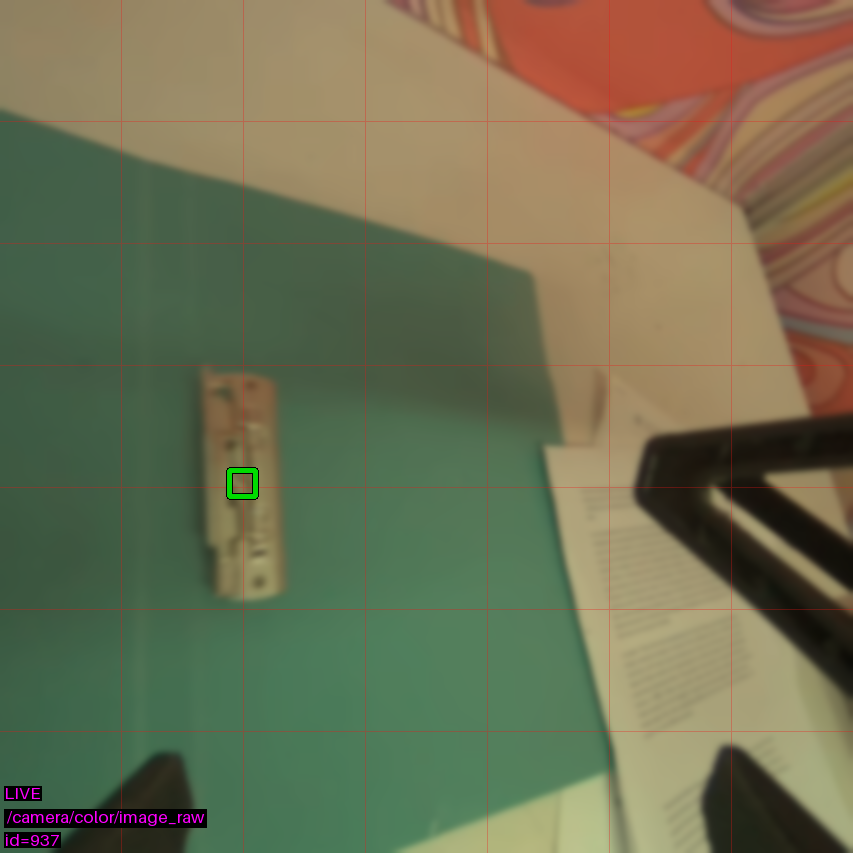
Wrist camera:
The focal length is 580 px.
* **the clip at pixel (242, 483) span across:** 3.3 cm.
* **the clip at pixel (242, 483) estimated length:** 9.9 cm.
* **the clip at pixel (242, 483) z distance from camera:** 26.2 cm.
